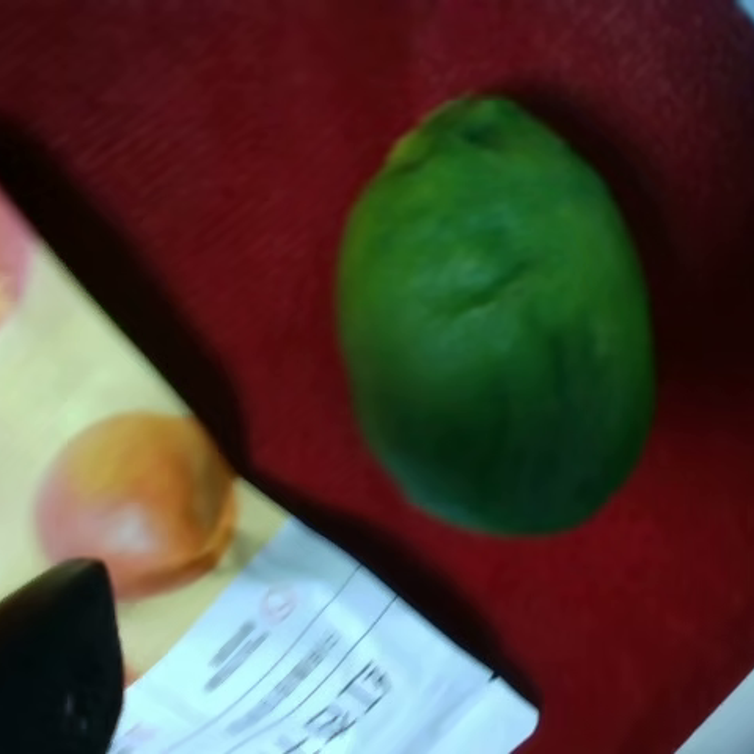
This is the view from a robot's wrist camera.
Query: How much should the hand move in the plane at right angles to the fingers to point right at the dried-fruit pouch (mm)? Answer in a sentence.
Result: To aim the arm at the dried-fruit pouch, jog it 49 mm left and 56 mm down.
